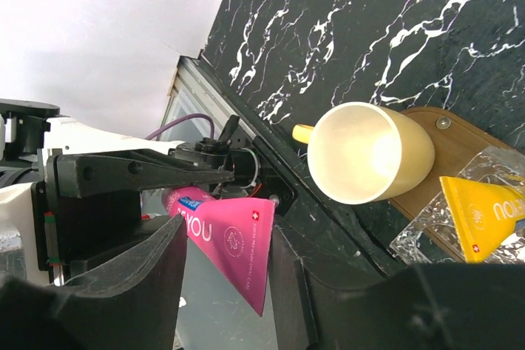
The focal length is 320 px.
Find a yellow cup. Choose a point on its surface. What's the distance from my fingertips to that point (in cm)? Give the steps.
Where the fingertips would meet: pixel (213, 215), depth ≈ 14.9 cm
Yellow cup: pixel (370, 146), depth ≈ 28.7 cm
Ahead = object depth − fingertip depth = 28.7 − 14.9 = 13.8 cm
Right of the fingertips ≈ 13.3 cm
Down from the fingertips ≈ -4.5 cm
Total distance = √(ahead² + right² + down²) = √(13.8² + 13.3² + (-4.5)²) = 19.7 cm
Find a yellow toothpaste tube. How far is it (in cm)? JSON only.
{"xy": [492, 210], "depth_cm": 17.1}
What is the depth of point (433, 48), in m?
0.320
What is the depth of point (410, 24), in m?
0.337
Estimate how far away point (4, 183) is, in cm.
20.0
